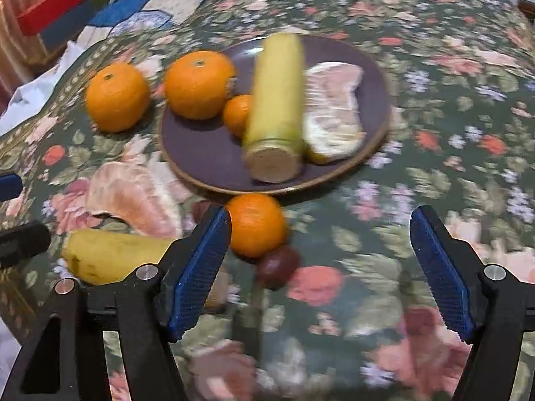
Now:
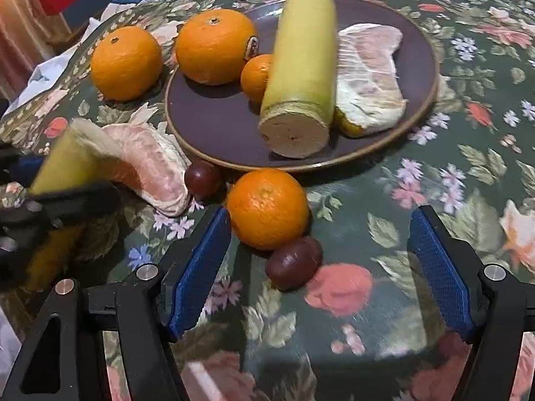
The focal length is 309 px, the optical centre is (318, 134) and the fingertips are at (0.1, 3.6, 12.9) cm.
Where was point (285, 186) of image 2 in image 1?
[267, 206]
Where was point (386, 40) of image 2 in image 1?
[348, 78]
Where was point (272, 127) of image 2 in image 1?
[255, 160]
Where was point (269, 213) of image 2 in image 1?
[255, 228]
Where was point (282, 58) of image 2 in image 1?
[260, 102]
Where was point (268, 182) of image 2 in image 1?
[253, 203]
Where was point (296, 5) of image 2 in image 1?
[272, 53]
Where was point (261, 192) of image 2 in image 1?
[248, 211]
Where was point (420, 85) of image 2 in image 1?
[376, 117]
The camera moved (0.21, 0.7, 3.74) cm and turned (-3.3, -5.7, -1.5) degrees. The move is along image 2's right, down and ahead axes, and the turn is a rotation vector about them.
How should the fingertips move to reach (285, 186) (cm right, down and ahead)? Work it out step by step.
Match in image 1: (267, 206)
Lens distortion: too large to triangulate
Depth: about 12.7 cm
Right of the camera = (x - centre x) * depth / focal length = (285 - 318) * 12.7 / 309 = -1.4 cm
Down from the camera = (y - centre y) * depth / focal length = (186 - 134) * 12.7 / 309 = 2.1 cm
From the fingertips = (right, down, depth) - fingertips = (-1.4, 2.1, 12.7) - (0.1, 3.6, 12.9) = (-1.5, -1.5, -0.2) cm
Is that point where the fingertips would close? maybe
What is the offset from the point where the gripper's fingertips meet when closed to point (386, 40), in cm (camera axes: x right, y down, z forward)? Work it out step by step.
Match in image 1: (348, 78)
Lens distortion: too large to triangulate
Depth: about 20.5 cm
Right of the camera: about 4.7 cm
Down from the camera: about -6.6 cm
From the fingertips = (right, down, depth) - fingertips = (4.7, -6.6, 20.5) - (0.1, 3.6, 12.9) = (4.6, -10.2, 7.6) cm
Is that point where the fingertips would close? no
